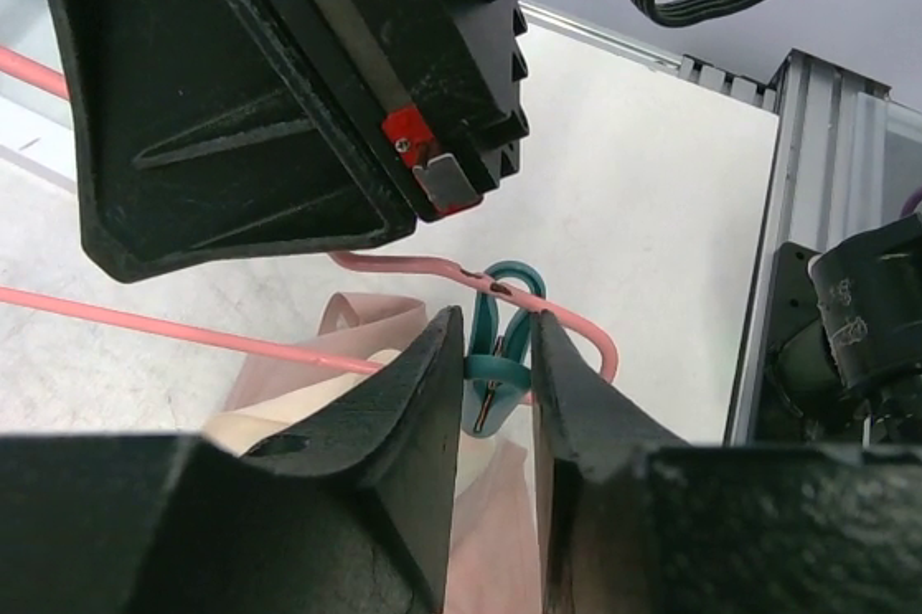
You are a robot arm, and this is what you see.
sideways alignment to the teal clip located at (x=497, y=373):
1 millimeter left.
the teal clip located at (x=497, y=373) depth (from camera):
147 millimeters.
